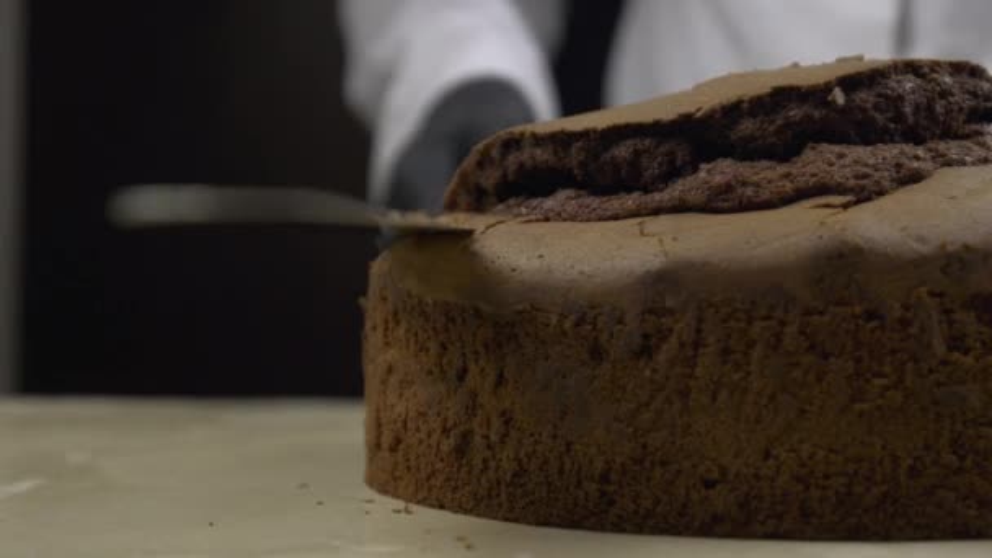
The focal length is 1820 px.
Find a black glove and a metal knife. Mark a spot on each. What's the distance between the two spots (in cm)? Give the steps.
Black glove: at (452, 139), depth ≈ 105.8 cm
Metal knife: at (261, 208), depth ≈ 58.6 cm
Difference in the image plane ≈ 7.7 cm
Depth difference = 105.8 − 58.6 = 47.2 cm
Total distance = √(difference in the image plane² + depth difference²) = √(7.7² + 47.2²) = 47.8 cm
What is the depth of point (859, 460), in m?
0.629
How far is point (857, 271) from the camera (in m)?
0.624
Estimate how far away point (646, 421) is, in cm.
64.1
